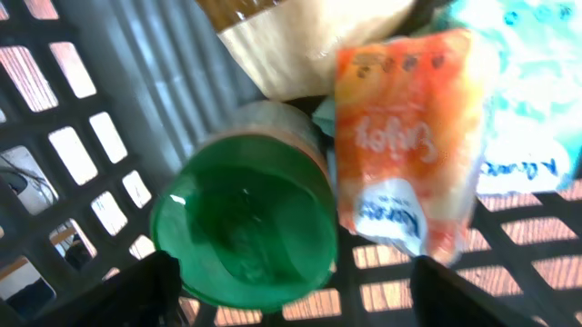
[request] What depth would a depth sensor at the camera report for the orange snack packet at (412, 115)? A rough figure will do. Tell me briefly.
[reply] Somewhere near 93 millimeters.
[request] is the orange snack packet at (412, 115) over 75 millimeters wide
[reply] No
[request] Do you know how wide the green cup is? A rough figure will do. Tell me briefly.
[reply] Probably around 61 millimeters.
